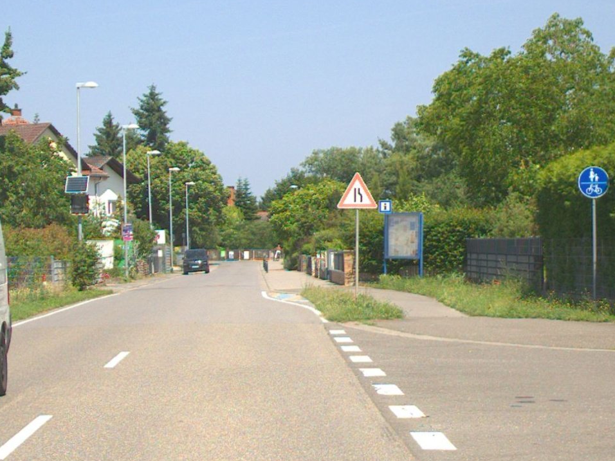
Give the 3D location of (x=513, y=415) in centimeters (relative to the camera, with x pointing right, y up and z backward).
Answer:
(179, -160, -1916)

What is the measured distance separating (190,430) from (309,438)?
3.43 ft

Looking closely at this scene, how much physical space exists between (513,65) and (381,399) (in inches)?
2339

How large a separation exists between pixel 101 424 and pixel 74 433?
0.79 meters

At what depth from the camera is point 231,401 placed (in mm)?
20786

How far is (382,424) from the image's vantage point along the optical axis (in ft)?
60.6

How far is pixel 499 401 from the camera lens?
21.0m

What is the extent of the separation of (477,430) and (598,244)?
101 ft

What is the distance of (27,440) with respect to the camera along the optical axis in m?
16.7

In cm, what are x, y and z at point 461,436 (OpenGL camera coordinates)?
(120, -161, -1723)

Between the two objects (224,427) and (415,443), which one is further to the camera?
(224,427)

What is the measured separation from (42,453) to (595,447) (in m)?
4.15

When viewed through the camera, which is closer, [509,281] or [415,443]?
[415,443]

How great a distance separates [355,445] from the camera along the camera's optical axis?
54.3ft

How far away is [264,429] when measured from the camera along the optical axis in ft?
58.0

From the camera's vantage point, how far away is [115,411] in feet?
64.7

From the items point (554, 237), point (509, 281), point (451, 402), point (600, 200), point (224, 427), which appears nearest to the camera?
point (224, 427)

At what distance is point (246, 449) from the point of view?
53.1 ft

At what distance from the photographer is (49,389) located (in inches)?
895

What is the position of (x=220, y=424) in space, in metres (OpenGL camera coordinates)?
(-0.73, -1.60, -18.32)

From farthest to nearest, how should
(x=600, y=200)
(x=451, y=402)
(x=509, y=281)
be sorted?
(x=509, y=281) > (x=600, y=200) > (x=451, y=402)

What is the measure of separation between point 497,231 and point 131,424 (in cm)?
5529

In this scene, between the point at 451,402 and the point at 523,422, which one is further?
the point at 451,402
